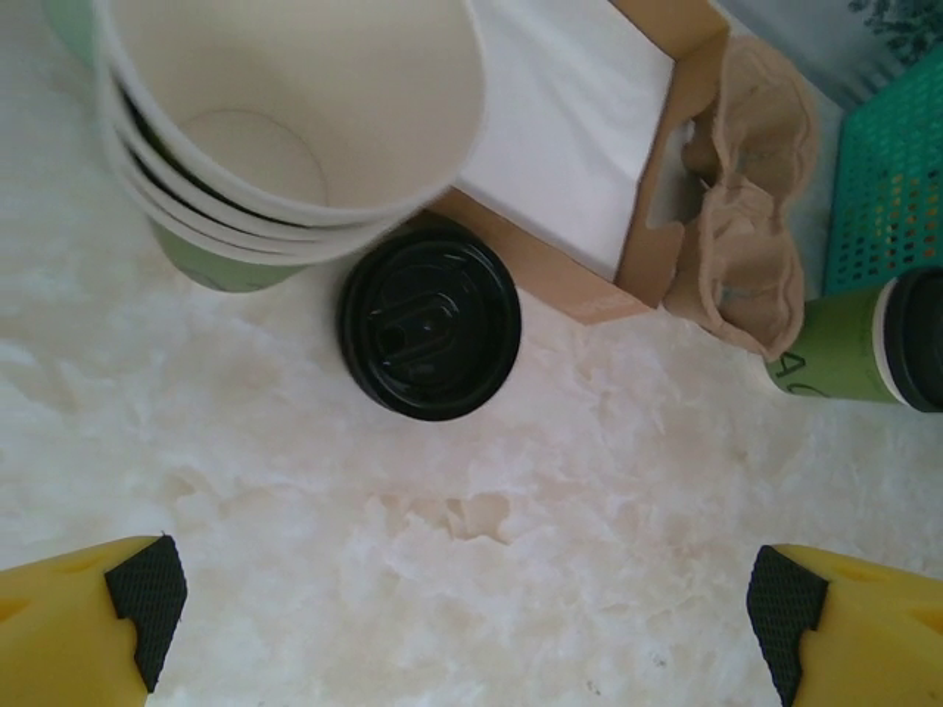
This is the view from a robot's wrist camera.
How wide should I open the fingers to get around the black lid near (x=430, y=305)? Tell me briefly.

Looks like 90 mm.

depth from camera for the brown cardboard box
Tell me briefly.

373 mm from the camera.

How far is the brown cardboard box near (x=688, y=30) from the black lid near (x=430, y=305)? Tell me briefly.

264 mm or so.

